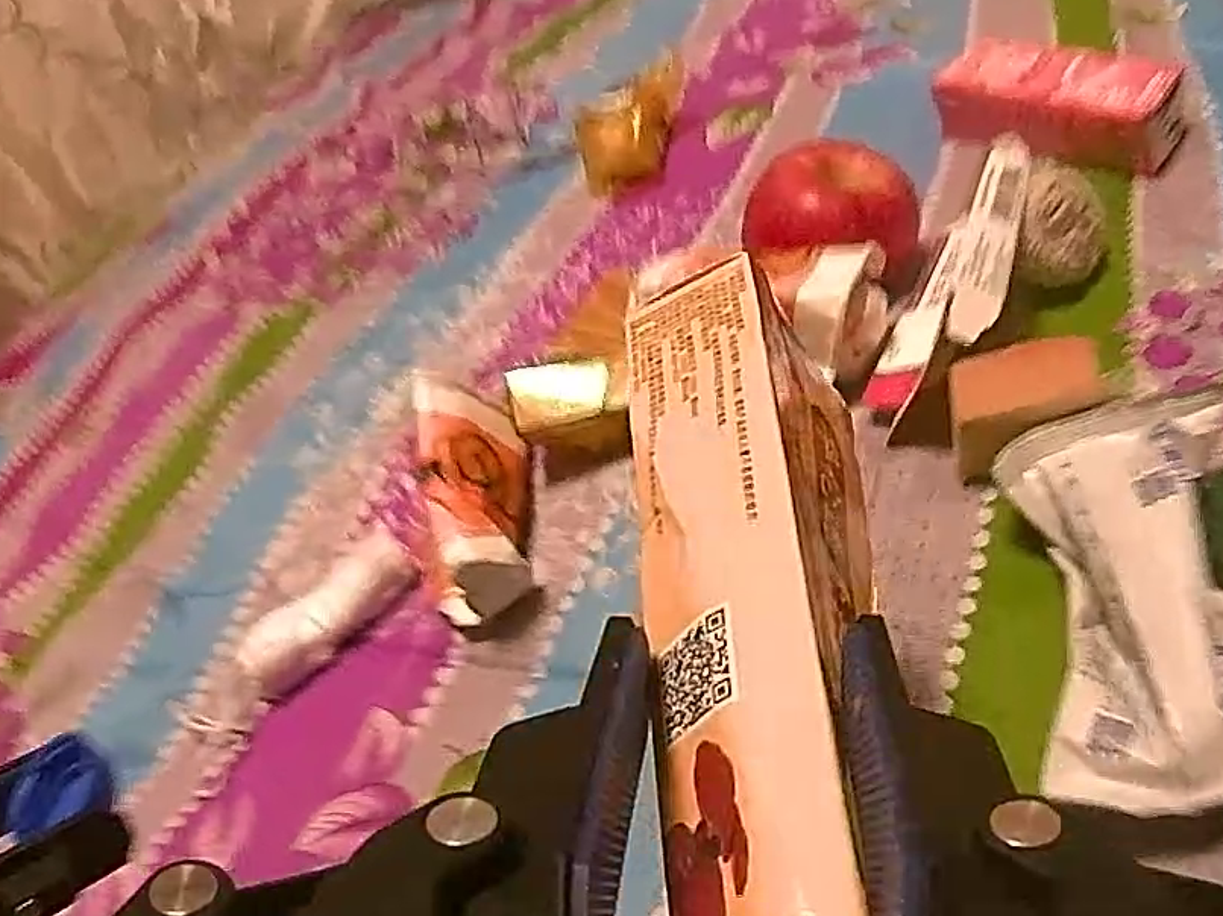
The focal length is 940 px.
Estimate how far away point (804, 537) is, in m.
0.132
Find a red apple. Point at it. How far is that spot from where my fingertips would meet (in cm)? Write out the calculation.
Where the fingertips would meet: pixel (751, 665), depth ≈ 12.9 cm
Red apple: pixel (824, 191), depth ≈ 37.6 cm
Forward = object depth − fingertip depth = 37.6 − 12.9 = 24.7 cm
Right of the fingertips ≈ 3.2 cm
Down from the fingertips ≈ -12.6 cm
Total distance = √(forward² + right² + down²) = √(24.7² + 3.2² + (-12.6)²) = 27.9 cm
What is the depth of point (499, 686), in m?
0.298
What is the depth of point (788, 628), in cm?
12.0
